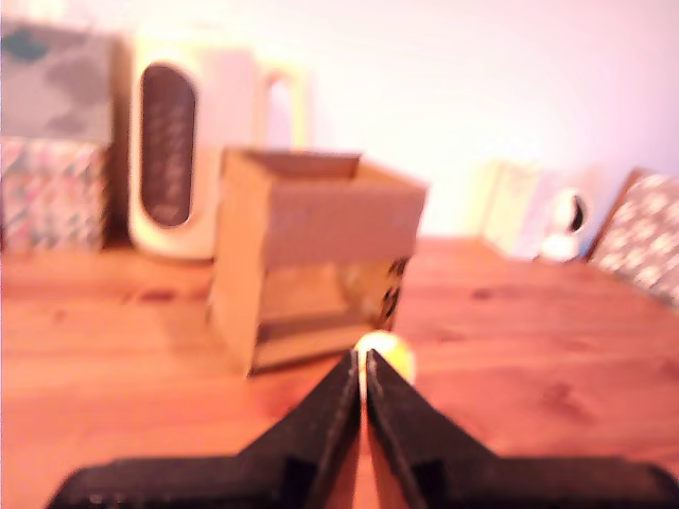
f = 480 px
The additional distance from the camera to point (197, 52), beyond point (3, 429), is 0.148 m.
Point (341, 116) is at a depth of 0.721 m.
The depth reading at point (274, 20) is 0.636 m.
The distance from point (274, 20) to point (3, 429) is 0.550 m.
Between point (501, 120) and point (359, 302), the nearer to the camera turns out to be point (359, 302).
